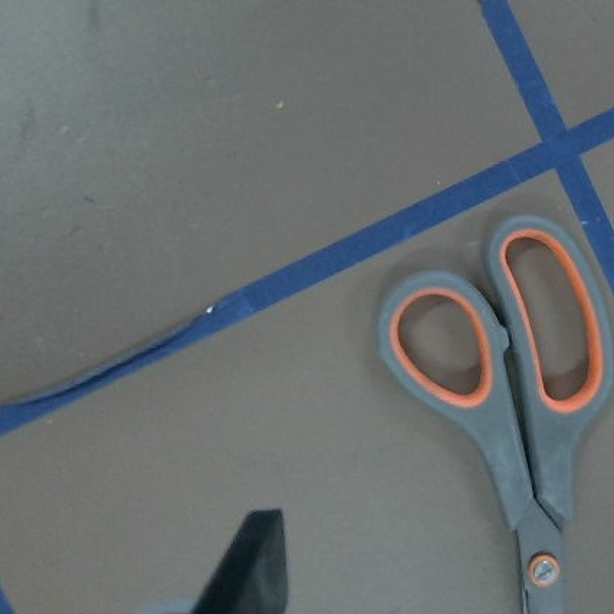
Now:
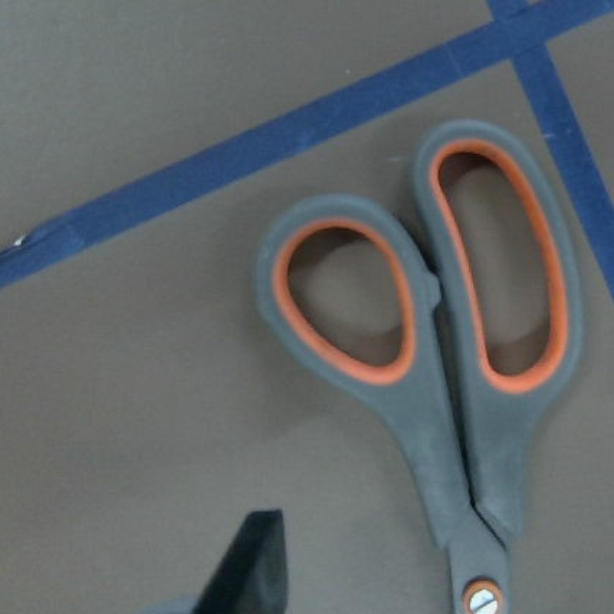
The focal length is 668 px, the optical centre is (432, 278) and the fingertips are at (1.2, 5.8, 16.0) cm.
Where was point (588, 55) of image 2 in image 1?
[612, 163]
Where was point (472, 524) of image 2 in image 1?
[535, 511]
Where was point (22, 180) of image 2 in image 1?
[210, 267]
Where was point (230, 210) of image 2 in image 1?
[356, 283]
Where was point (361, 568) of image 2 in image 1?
[451, 547]
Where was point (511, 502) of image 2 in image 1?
[563, 494]
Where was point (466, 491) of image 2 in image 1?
[530, 486]
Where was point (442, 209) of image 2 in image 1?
[509, 279]
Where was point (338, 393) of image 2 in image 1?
[436, 414]
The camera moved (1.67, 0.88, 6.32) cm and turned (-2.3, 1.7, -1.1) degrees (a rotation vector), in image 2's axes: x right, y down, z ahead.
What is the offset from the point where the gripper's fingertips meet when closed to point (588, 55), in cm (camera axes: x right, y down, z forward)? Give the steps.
Same point in image 1: (612, 163)
Lens distortion: small
Without the rotation = (612, 163) rotated by (2.3, -1.7, 1.1) degrees = (595, 139)
Parallax in y = 139 - 55 = 84 px
Pixels from centre = 139 - 278 = -139 px
Depth = (focal length × move down - pixels from centre × move ahead) / parallax = (668 × 0.88 - (-139) × 6.32) / 84 = (587.84 - (-878.48)) / 84 = 1466.32 / 84 = 17.5 cm
Right of the camera = (x - centre x) × depth / focal length = (588 - 432) × 17.5 / 668 = 4.1 cm
Down from the camera = (y - centre y) × depth / focal length = (55 - 278) × 17.5 / 668 = -5.8 cm
Offset = (right, down, depth) - fingertips = (4.1, -5.8, 17.5) - (1.2, 5.8, 16.0) = (2.9, -11.6, 1.5) cm
Between the fingers? no
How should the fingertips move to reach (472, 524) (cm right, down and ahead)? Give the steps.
Same point in image 1: (535, 511)
Lens distortion: small
Without the rotation = (535, 511) rotated by (2.3, -1.7, 1.1) degrees = (509, 482)
Parallax in y = 482 - 524 = -42 px
Pixels from centre = 482 - 278 = 204 px
Depth = (focal length × move down - pixels from centre × move ahead) / parallax = (668 × 0.88 - 204 × 6.32) / (-42) = (587.84 - 1289.28) / (-42) = -701.44 / (-42) = 16.7 cm
Right of the camera = (x - centre x) × depth / focal length = (472 - 432) × 16.7 / 668 = 1.0 cm
Down from the camera = (y - centre y) × depth / focal length = (524 - 278) × 16.7 / 668 = 6.1 cm
Offset = (right, down, depth) - fingertips = (1.0, 6.1, 16.7) - (1.2, 5.8, 16.0) = (-0.2, 0.3, 0.7) cm
Between the fingers? maybe
